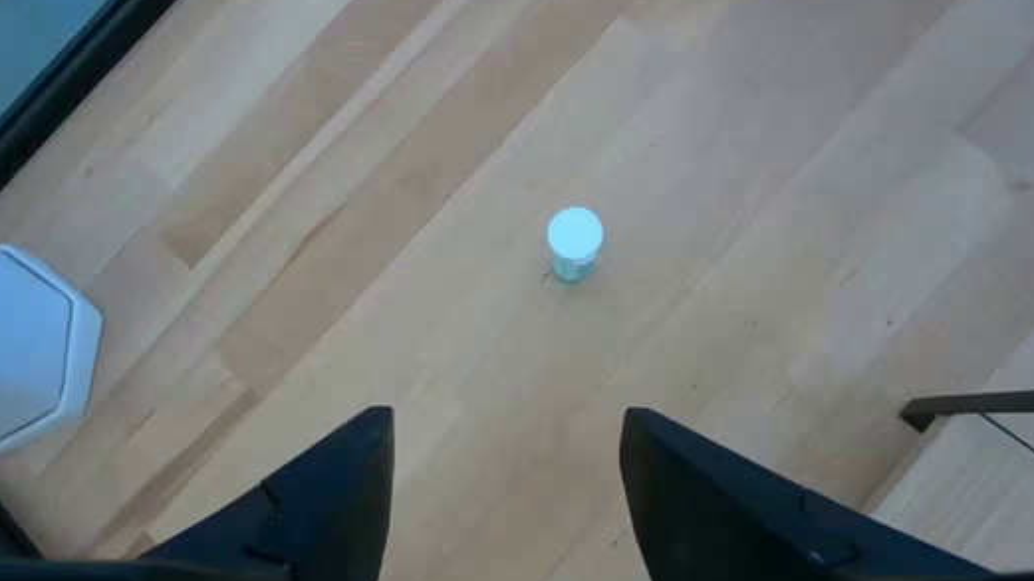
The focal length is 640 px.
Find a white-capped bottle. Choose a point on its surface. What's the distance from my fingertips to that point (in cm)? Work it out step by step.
Where the fingertips would meet: at (507, 447), depth: about 11.0 cm
White-capped bottle: at (576, 244), depth: about 31.3 cm
Forward = object depth - fingertip depth = 31.3 - 11.0 = 20.3 cm
Right of the fingertips: about 5.2 cm
Down from the fingertips: about -6.3 cm
Distance = sqrt(forward^2 + right^2 + down^2) = sqrt(20.3^2 + 5.2^2 + (-6.3)^2) = 21.9 cm
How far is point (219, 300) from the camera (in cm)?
40.2
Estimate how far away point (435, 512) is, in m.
0.36
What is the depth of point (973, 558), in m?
0.28
